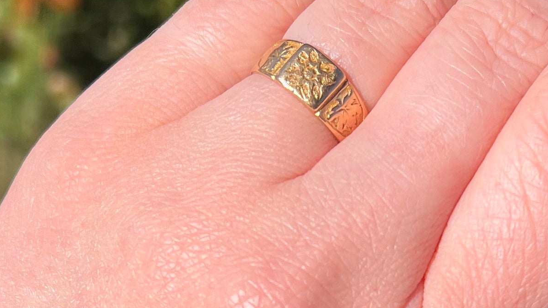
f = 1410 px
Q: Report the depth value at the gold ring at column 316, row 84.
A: 216mm.
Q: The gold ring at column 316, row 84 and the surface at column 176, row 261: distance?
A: 35mm.
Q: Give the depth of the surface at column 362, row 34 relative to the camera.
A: 220mm.
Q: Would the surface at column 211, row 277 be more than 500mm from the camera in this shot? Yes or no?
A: No.
